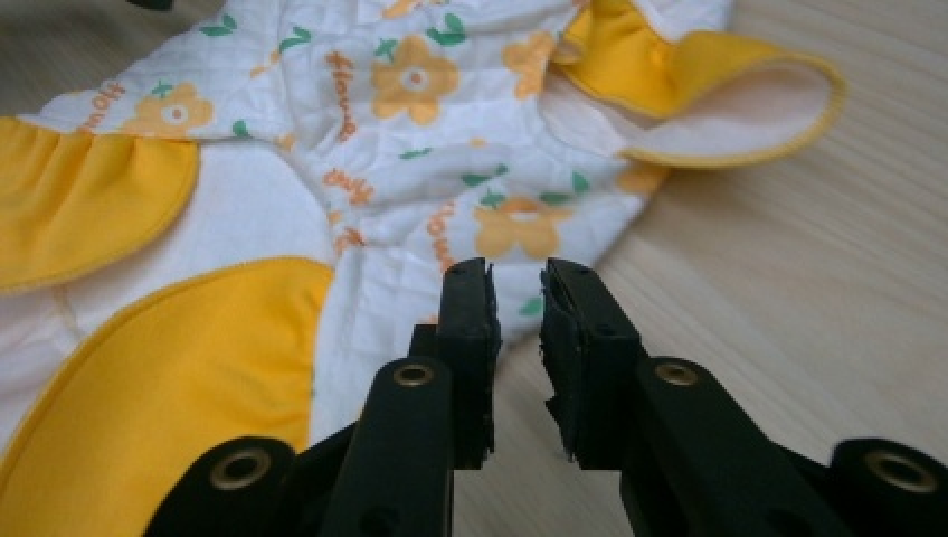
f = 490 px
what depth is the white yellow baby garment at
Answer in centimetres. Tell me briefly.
The distance from the camera to the white yellow baby garment is 15.9cm.
